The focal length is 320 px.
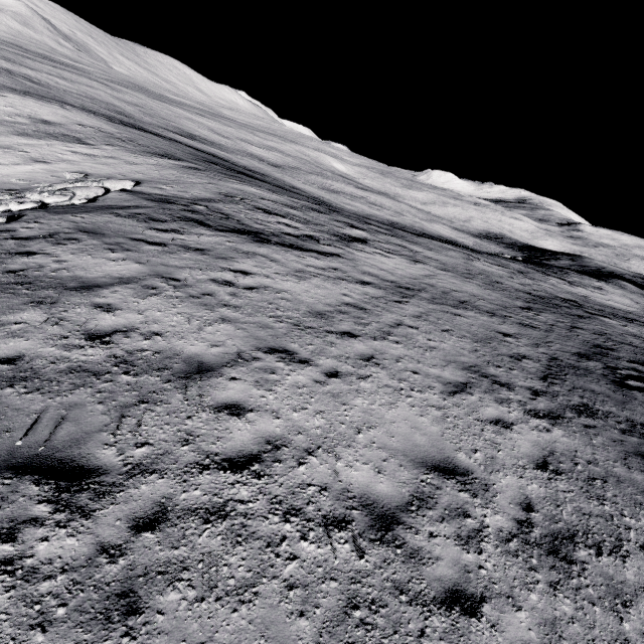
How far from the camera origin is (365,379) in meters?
7.21

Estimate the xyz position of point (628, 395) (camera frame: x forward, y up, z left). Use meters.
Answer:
(9.95, -2.28, -9.46)

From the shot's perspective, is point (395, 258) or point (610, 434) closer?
point (610, 434)

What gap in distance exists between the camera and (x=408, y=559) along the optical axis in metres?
4.25

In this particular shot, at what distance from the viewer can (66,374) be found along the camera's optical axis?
5523 millimetres

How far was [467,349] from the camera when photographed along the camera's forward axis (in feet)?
32.9

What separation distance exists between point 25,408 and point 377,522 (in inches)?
214

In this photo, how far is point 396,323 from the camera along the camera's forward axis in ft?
33.8

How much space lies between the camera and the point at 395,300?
12.2 metres

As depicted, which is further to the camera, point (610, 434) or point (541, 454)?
point (610, 434)

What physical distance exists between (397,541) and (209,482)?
2.71 m

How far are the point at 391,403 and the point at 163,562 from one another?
466cm

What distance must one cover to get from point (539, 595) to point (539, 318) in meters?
14.0

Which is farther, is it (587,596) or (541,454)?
(541,454)

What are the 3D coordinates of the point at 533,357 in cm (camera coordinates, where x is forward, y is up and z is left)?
(1092, -121, -718)

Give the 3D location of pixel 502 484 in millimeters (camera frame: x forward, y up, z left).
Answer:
(5723, -2888, -3210)

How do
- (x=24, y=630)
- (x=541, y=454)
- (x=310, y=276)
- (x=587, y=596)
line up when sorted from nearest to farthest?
(x=24, y=630), (x=587, y=596), (x=541, y=454), (x=310, y=276)

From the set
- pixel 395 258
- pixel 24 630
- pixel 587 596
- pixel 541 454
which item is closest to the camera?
pixel 24 630

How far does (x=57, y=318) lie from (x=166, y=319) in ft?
6.66

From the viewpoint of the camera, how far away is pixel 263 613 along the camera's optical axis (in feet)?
11.2

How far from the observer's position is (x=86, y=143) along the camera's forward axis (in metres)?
24.2

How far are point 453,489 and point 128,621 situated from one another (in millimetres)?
4637

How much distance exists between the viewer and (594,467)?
262 inches
